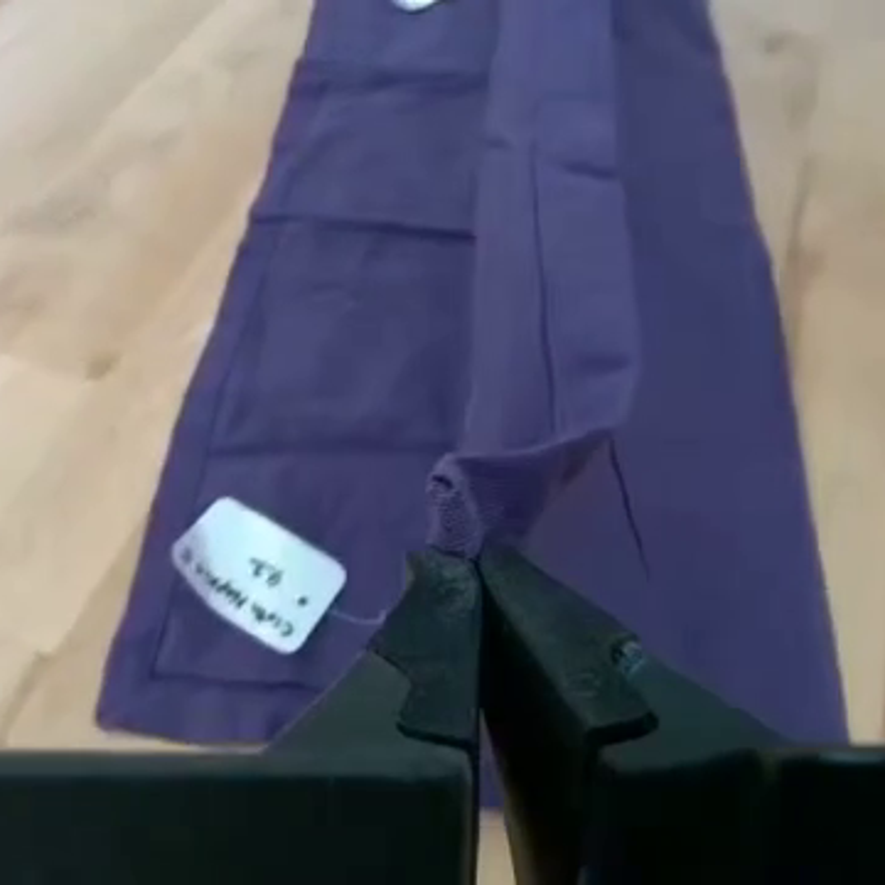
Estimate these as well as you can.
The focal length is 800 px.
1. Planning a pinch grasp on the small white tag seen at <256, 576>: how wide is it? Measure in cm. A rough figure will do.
roughly 4 cm
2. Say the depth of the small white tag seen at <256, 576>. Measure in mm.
roughly 265 mm
